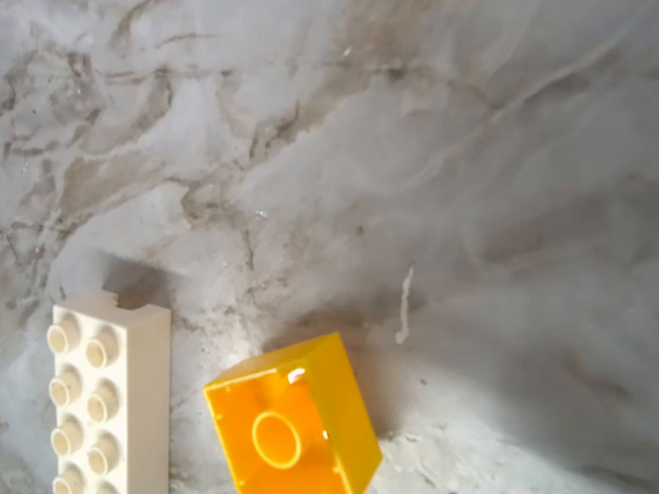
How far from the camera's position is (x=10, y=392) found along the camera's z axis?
19.5cm

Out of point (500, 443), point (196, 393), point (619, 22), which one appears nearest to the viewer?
point (619, 22)

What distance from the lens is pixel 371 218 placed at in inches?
4.78

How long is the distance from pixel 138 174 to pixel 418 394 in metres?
0.102

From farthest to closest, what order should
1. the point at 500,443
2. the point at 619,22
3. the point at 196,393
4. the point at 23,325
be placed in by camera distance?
the point at 23,325 > the point at 196,393 > the point at 500,443 > the point at 619,22

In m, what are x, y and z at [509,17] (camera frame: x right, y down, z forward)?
(0.036, -0.044, 0.104)

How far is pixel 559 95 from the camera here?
0.102 metres

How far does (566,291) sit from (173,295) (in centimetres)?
10.8

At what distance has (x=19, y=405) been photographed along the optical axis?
19.3cm

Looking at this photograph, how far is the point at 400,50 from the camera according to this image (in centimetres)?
11.3

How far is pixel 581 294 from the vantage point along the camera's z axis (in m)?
0.106

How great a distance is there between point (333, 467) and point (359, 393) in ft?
0.065

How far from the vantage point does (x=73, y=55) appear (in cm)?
15.3

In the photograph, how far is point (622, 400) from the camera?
0.106 meters

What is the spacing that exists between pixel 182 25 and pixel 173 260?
0.209 ft

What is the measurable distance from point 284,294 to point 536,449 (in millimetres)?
69

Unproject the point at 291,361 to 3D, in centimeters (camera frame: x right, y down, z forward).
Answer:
(-0.9, 2.4, 11.1)

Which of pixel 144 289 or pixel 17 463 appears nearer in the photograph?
pixel 144 289

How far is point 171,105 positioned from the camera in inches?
5.54

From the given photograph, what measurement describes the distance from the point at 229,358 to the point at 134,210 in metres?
0.053

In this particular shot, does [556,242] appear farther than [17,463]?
No

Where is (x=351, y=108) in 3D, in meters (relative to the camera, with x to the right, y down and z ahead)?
(0.005, -0.031, 0.119)

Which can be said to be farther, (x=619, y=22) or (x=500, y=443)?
(x=500, y=443)
